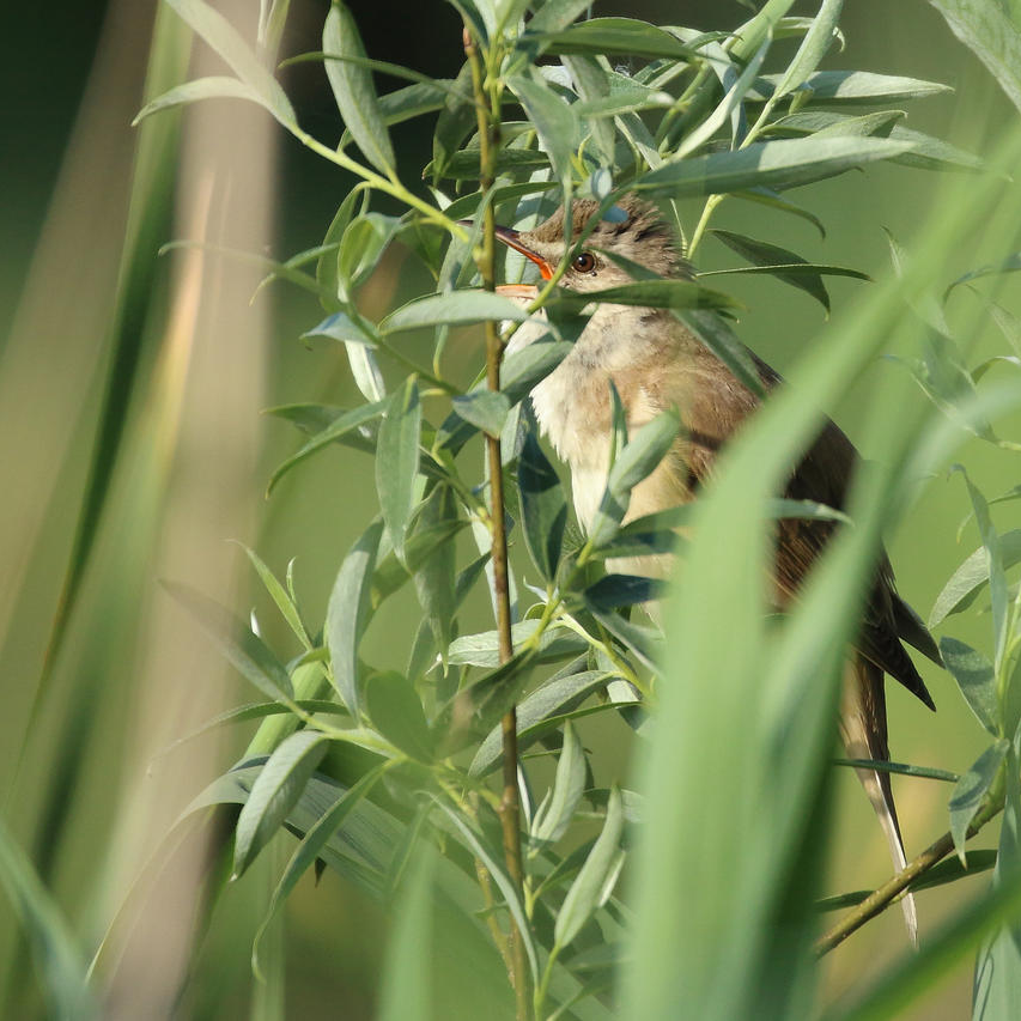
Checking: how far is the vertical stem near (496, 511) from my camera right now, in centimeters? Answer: Approx. 50.0 cm
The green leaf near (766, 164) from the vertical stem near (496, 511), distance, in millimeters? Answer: Approx. 96 mm
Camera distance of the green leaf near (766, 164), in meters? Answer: Approx. 0.484 m
